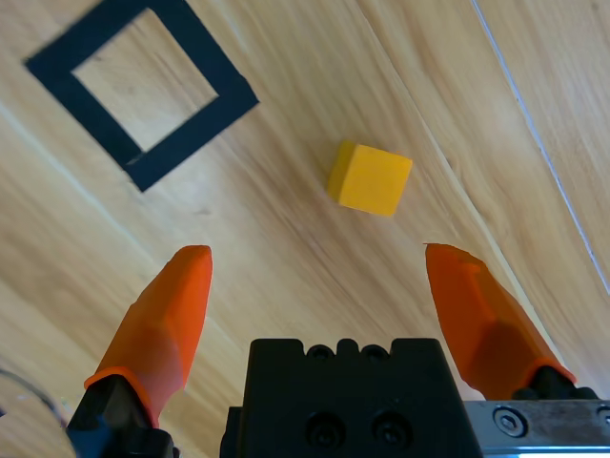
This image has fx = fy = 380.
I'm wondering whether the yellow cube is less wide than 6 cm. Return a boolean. True
